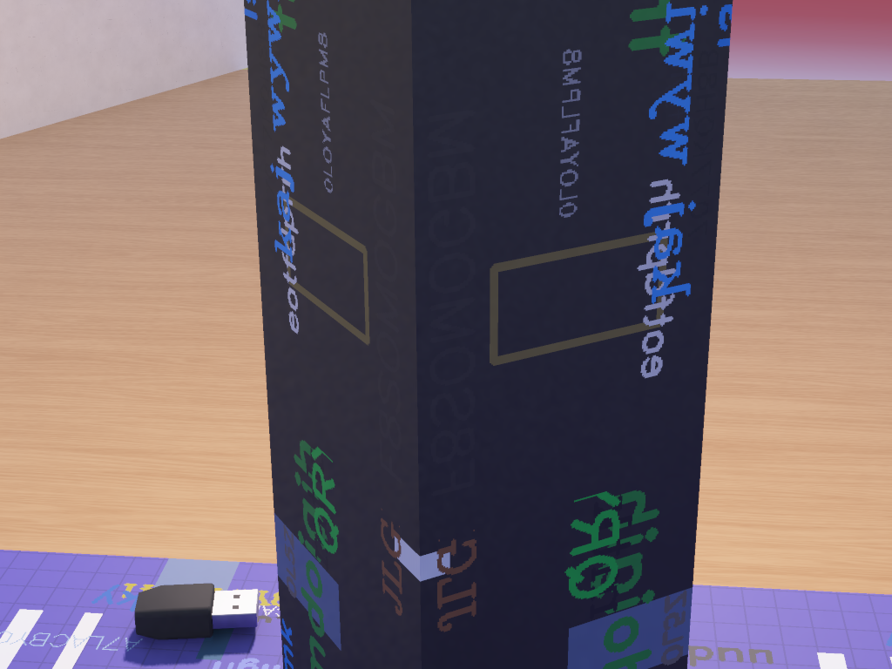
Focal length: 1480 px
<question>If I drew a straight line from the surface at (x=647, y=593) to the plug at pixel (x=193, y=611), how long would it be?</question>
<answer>0.5ft</answer>
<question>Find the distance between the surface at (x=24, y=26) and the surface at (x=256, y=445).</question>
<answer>7.1ft</answer>
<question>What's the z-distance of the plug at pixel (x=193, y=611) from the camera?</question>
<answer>1.3ft</answer>
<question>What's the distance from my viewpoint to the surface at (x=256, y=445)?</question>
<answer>7.7ft</answer>
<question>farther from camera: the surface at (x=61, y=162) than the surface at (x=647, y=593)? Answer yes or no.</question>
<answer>yes</answer>
